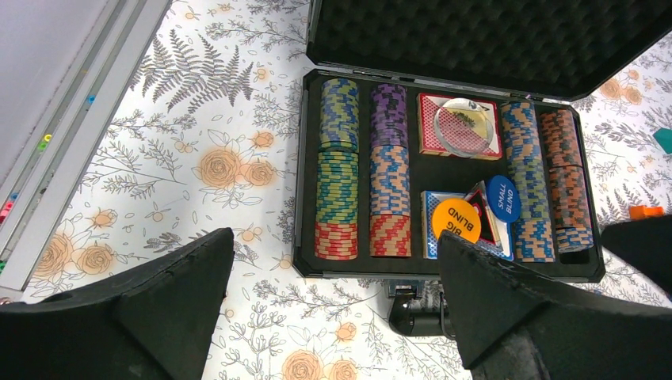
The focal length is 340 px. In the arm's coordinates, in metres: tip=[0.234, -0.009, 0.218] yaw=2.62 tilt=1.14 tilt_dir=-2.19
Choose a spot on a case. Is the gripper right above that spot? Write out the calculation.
Case: pixel (535, 51)
Spot straight below the gripper: (298, 260)
Gap right in the picture ≈ 0.240 m
Gap up in the picture ≈ 0.220 m
Picture right, in the arm's axes = (cos(yaw), sin(yaw)) = (cos(2.62), sin(2.62)) = (-0.867, 0.498)
Picture up, in the arm's axes = (-sin(yaw), cos(yaw)) = (-0.498, -0.867)
Move = gap right * picture right + gap up * picture up = 0.240 * (-0.867, 0.498) + 0.220 * (-0.498, -0.867) = (-0.318, -0.071) m
Goal = tip + move = (0.234, -0.009) + (-0.318, -0.071) = (-0.084, -0.080) m
Length of the move = sqrt((-0.318)^2 + (-0.071)^2) = 0.326 m
Lined up (within 0.02 m)? 0.326 >= 0.02, so no
